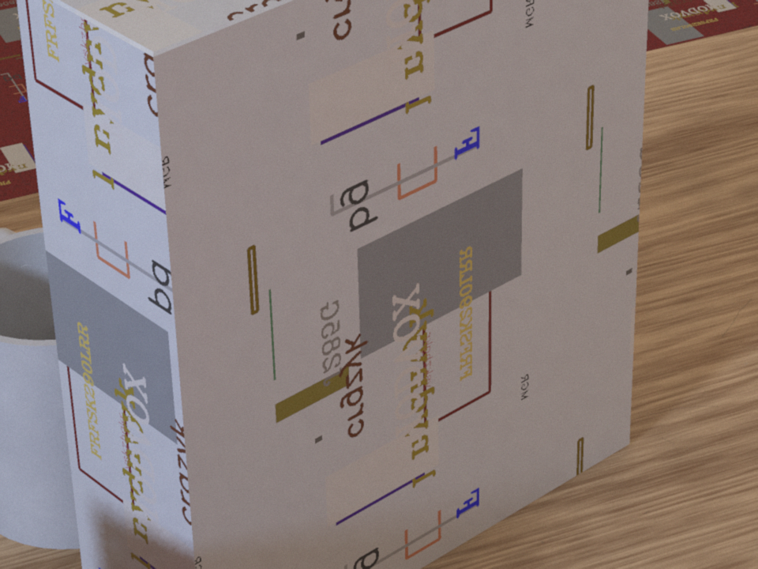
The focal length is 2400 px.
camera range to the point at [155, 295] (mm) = 624
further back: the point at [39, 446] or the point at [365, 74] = point at [39, 446]
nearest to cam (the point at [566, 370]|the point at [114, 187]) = point at [114, 187]
